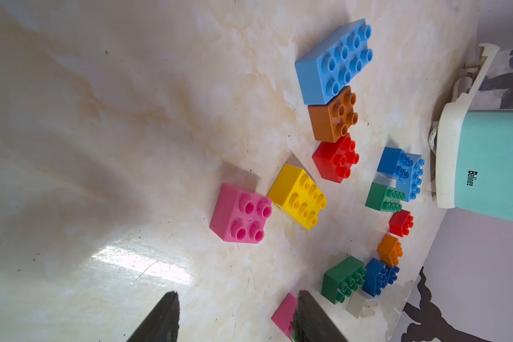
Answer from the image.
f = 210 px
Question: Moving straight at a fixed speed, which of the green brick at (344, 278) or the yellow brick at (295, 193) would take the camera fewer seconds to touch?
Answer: the yellow brick

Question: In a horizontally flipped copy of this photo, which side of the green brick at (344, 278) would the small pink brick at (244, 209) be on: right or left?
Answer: right

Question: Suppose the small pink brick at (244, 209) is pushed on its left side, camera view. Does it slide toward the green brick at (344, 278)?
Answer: yes

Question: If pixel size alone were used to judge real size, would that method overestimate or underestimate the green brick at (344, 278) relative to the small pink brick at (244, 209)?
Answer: underestimate

